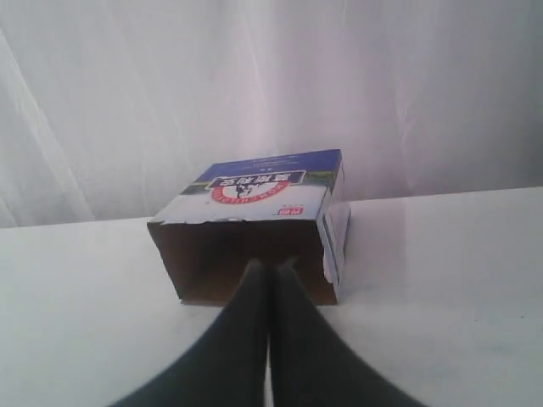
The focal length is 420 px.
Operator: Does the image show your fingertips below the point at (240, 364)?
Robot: No.
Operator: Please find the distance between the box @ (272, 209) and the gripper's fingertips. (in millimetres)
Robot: 413 mm away.
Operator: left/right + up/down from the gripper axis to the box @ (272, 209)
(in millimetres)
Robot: You'd move 8 mm right and 143 mm down.
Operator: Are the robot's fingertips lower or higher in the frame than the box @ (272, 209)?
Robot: The robot's fingertips are lower in the frame.
